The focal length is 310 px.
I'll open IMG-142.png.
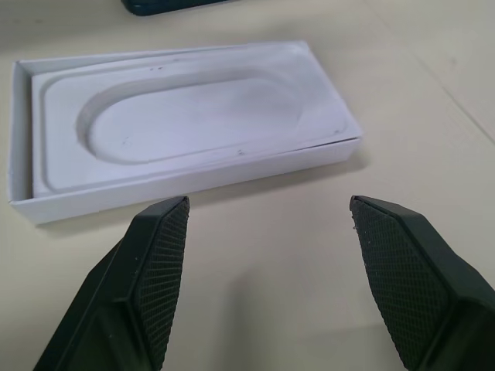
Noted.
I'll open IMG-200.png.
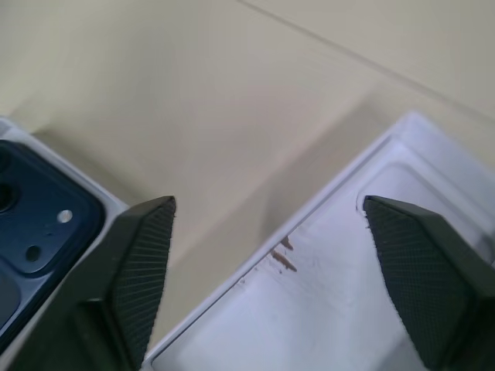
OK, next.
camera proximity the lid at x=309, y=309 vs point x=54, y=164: The lid at x=309, y=309
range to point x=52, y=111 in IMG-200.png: 7.2 inches
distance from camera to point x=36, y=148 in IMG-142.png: 6.0 inches
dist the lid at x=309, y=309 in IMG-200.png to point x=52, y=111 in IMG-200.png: 7.1 inches
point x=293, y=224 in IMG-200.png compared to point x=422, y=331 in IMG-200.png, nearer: Point x=422, y=331 in IMG-200.png
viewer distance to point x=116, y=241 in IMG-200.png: 2.6 inches
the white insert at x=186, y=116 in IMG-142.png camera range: 7.1 inches
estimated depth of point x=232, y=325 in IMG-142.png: 4.6 inches
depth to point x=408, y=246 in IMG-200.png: 3.0 inches
